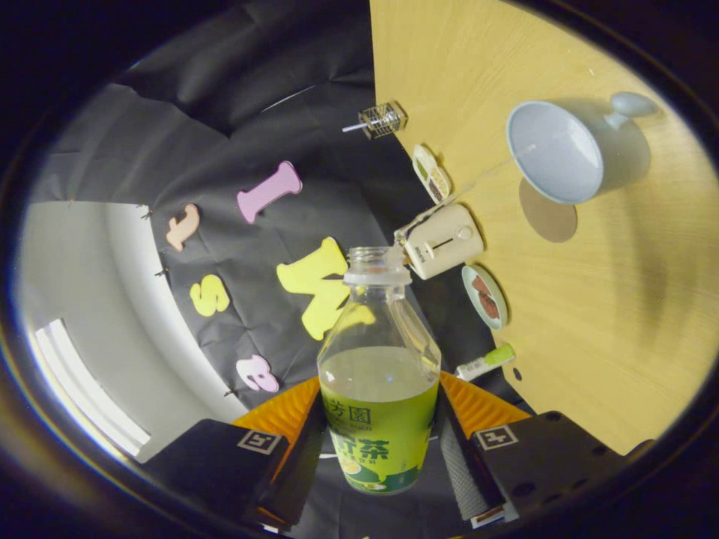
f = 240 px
If you measured from the camera, would the green cap near (504, 353) or the surface at (304, 401) be closer? the surface at (304, 401)
Next: the surface at (314, 212) or the surface at (542, 314), which is closer to the camera? the surface at (542, 314)
Which is farther away in this picture, the round brown coaster near (547, 213) or the surface at (504, 371)? the surface at (504, 371)
Report the depth value at the surface at (298, 132). around 74 cm
Based on this photo, what's the distance between the round brown coaster near (547, 213) and the green cap near (504, 353)? around 54 cm
Determine whether the surface at (544, 228) is located at a distance greater than 41 cm from the camera. Yes or no? no
How far is the surface at (245, 311) from me, looking through this camera? around 93 cm
If you measured straight from the surface at (314, 212) to the surface at (504, 371) with a ruler, what would you get? around 98 cm
